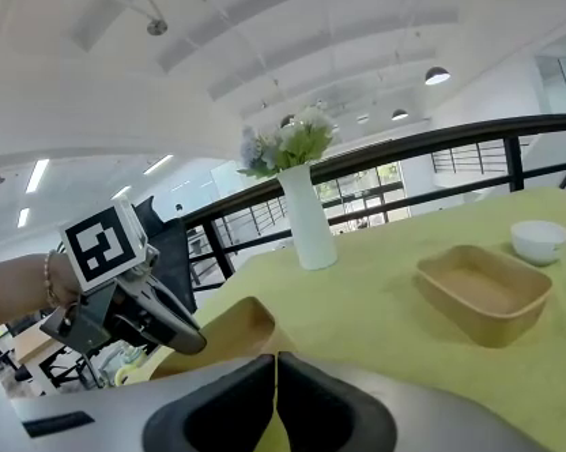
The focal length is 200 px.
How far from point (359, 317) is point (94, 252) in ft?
1.042

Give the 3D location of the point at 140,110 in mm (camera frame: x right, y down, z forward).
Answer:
(-1991, -1694, 2401)

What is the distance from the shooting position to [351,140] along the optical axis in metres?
5.989

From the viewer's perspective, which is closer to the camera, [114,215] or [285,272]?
[114,215]

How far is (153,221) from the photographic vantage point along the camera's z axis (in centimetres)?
82.7

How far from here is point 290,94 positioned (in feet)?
14.410

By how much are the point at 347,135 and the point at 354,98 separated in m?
1.238

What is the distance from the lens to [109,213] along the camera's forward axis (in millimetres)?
147

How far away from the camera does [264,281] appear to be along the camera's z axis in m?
0.495

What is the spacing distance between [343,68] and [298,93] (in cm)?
113.9

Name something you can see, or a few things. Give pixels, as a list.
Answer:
- small white bowl (539, 237)

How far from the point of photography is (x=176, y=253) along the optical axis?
0.813 metres

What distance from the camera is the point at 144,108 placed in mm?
2472

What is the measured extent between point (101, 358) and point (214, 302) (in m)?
0.722

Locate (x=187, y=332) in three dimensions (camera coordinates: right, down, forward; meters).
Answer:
(-0.104, 0.114, 0.190)

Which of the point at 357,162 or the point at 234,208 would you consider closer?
the point at 357,162

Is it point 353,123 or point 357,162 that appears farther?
point 353,123

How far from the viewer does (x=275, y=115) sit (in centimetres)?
487.7
